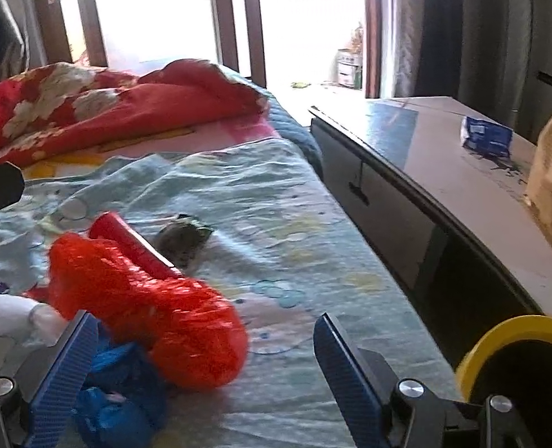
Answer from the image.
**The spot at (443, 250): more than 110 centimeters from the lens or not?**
No

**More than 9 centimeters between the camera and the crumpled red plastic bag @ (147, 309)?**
Yes

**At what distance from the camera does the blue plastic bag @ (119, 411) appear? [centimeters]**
15.7 centimeters

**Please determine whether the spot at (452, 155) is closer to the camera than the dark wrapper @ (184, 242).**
No

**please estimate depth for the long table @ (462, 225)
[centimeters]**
58.4 centimeters

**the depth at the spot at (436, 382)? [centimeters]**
20.5 centimeters

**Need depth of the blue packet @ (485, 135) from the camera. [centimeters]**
82.6 centimeters

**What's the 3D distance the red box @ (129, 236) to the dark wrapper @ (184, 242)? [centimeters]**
5.4 centimeters

